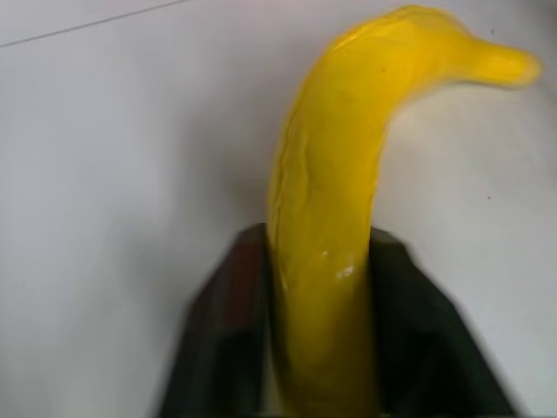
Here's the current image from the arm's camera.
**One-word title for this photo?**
Banana

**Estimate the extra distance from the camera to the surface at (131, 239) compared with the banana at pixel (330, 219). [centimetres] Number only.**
3.7

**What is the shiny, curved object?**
A banana, possibly fake

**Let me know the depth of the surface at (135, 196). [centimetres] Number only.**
11.0

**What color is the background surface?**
Light grey or white

